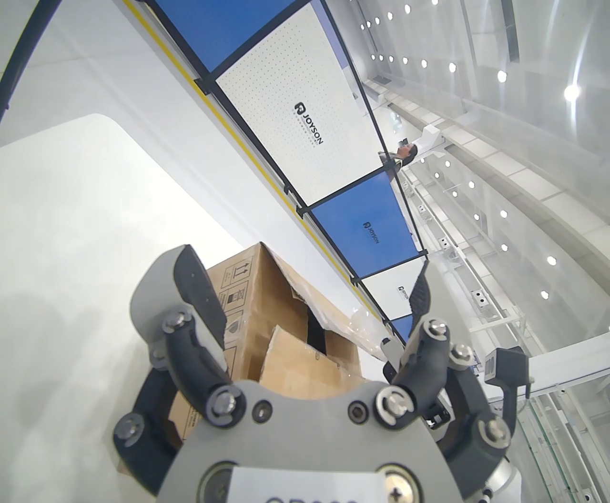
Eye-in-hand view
Query: Which is nearer to us in this shot, the surface at (179, 128) or the box near (267, 309)?
A. the surface at (179, 128)
B. the box near (267, 309)
Result: B. the box near (267, 309)
Query: Which is nearer to us in this shot, the surface at (312, 208) or the surface at (146, 236)?
A. the surface at (312, 208)
B. the surface at (146, 236)
Result: B. the surface at (146, 236)
Query: Which is nearer to us in this shot, the surface at (443, 139) or the surface at (322, 273)?
A. the surface at (322, 273)
B. the surface at (443, 139)
Result: A. the surface at (322, 273)
Query: Which is nearer to us in this shot, the surface at (535, 135) or the surface at (269, 403)?
A. the surface at (535, 135)
B. the surface at (269, 403)
Result: B. the surface at (269, 403)
Query: What is the distance between the surface at (179, 128) and the box near (267, 309), measured point to point?
A. 1.3 ft
B. 0.6 ft
C. 2.6 ft
D. 5.5 ft
Result: D. 5.5 ft
Query: How far does the surface at (535, 135) sit from the surface at (146, 236)?
A. 7.3 ft
B. 12.6 ft
C. 21.5 ft
D. 36.8 ft
Result: C. 21.5 ft
